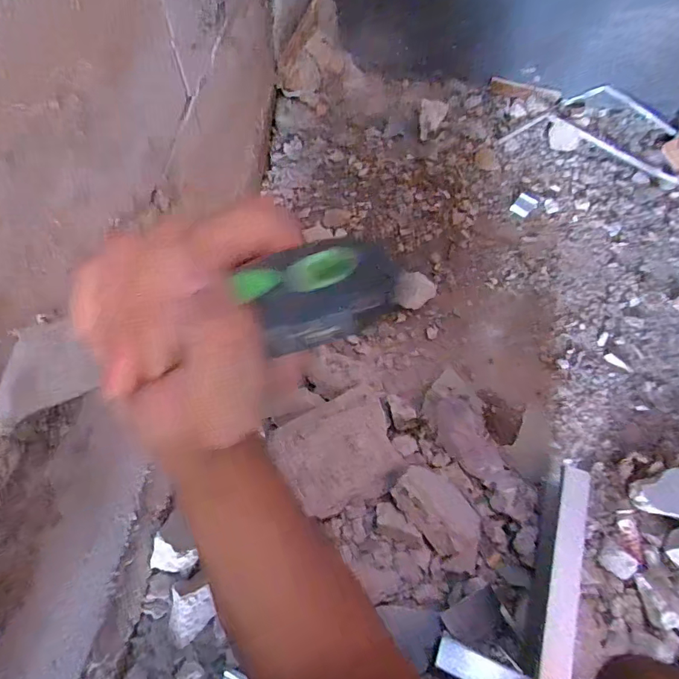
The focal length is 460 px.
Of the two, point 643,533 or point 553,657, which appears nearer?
point 553,657

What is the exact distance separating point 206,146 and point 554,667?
2.344ft

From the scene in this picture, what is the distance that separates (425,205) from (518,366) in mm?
363

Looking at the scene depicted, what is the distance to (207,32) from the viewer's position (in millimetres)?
495

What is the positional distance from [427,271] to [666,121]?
2.087 ft

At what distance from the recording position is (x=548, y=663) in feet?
1.685

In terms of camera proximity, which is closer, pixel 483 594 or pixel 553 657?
pixel 553 657

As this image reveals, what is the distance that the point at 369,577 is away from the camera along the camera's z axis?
2.018 ft

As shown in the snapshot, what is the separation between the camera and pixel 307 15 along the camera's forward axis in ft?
2.848

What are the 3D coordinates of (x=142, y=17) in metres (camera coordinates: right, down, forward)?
(-0.160, -0.262, 0.372)

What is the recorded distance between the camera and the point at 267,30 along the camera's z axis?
72.0 cm

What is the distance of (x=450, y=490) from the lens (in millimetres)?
656

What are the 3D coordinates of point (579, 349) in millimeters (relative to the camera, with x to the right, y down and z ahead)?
(431, 18, 819)

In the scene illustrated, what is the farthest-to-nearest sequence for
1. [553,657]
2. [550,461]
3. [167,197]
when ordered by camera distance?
[550,461]
[553,657]
[167,197]

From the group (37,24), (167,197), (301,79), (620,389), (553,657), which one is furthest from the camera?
(301,79)

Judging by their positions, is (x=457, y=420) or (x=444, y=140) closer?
(x=457, y=420)

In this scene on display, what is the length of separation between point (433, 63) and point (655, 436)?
845 millimetres

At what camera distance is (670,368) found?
2.695 feet

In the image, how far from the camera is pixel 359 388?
0.708 m

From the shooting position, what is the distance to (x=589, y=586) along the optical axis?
634 millimetres

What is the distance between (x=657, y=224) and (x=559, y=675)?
0.838 m

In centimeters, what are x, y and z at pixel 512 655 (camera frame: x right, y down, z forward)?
(21.2, 38.7, 55.9)

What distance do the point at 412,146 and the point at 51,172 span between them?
80.7 cm
